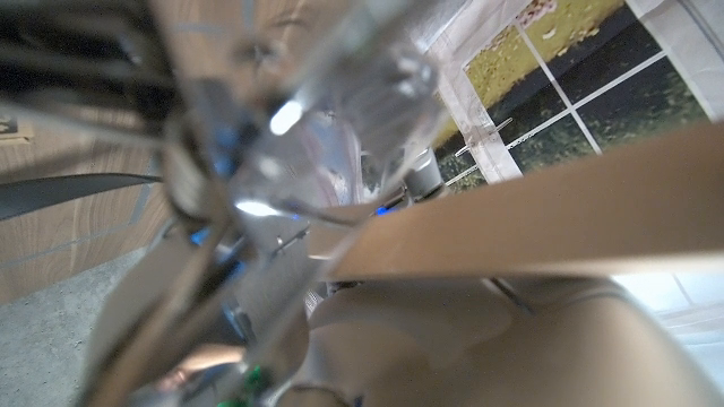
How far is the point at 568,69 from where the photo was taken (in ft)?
0.946

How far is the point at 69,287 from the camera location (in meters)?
0.598

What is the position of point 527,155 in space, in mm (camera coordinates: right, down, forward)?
(224, -65, 329)

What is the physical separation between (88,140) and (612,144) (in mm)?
587

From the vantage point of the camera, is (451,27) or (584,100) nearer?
(584,100)

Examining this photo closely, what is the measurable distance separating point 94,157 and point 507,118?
1.746 ft

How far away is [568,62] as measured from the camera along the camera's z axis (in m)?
0.288

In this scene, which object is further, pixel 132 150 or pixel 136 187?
pixel 136 187

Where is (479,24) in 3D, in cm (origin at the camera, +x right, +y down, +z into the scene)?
(16.7, -23.2, 34.3)

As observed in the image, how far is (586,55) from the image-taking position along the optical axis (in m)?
0.277

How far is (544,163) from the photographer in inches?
12.61

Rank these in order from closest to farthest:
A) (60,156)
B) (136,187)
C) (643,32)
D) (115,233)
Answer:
(643,32)
(60,156)
(136,187)
(115,233)

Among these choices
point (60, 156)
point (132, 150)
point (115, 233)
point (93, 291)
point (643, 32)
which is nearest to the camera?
point (643, 32)

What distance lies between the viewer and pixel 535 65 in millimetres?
307

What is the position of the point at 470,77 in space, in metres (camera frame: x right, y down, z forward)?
(0.164, -0.176, 0.364)

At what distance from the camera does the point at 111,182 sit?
0.376m

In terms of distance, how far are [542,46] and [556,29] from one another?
18mm

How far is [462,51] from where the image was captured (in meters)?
0.364

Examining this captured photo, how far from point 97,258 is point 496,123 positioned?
2.875 ft

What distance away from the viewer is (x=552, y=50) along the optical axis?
0.966 ft

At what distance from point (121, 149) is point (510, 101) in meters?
0.514

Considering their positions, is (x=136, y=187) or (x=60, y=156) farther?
(x=136, y=187)

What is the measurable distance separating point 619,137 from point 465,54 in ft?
0.672
